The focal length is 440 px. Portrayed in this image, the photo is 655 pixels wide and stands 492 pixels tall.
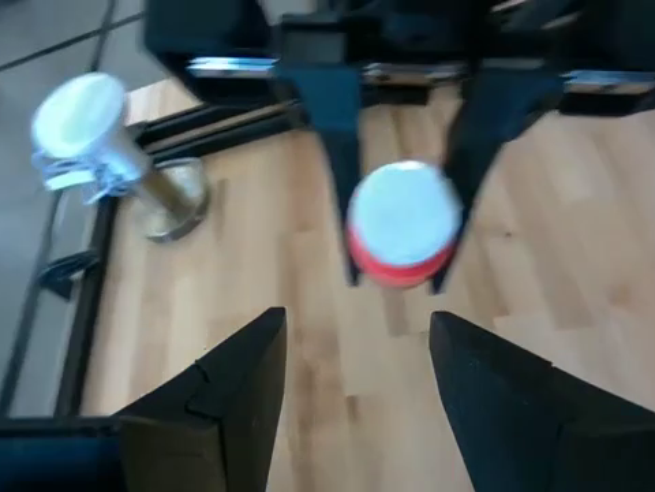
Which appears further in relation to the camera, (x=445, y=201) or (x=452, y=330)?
(x=445, y=201)

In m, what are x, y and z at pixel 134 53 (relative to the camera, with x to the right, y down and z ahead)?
(-1.037, -1.028, 2.346)

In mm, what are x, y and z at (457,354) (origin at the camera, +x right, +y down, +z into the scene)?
(26, 22, 89)

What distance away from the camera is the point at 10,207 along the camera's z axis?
2.029 metres

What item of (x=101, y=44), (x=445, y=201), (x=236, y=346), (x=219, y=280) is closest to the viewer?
(x=236, y=346)

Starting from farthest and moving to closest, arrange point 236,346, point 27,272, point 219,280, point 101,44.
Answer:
1. point 101,44
2. point 27,272
3. point 219,280
4. point 236,346

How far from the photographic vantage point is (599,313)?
34.7 cm

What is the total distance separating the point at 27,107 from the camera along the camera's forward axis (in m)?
2.400

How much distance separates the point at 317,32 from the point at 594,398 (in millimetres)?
133

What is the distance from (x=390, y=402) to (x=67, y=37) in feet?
10.318

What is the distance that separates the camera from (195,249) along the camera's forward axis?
49.4 cm

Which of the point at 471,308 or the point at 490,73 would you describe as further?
the point at 471,308

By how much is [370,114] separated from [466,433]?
18.51 inches

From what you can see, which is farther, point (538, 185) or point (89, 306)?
point (89, 306)

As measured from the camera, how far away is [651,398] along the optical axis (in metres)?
0.312

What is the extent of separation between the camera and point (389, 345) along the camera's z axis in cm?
38.2

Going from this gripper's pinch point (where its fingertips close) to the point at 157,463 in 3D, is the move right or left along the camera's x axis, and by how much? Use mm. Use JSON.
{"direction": "left", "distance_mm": 24}

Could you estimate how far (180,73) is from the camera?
0.539 feet

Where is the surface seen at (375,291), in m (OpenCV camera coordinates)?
(0.044, 0.042, 0.409)

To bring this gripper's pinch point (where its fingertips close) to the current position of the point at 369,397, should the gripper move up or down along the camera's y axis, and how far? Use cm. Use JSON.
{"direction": "down", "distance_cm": 10.5}

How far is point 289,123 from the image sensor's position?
1.746ft

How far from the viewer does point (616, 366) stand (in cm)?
32.7

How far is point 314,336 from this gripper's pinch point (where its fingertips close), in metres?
0.303

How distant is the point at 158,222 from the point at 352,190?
408 millimetres

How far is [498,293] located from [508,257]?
0.035 meters

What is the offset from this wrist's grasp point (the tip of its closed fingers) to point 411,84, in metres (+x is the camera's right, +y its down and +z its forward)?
(0.024, -0.083, 0.062)

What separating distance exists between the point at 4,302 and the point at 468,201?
2103mm
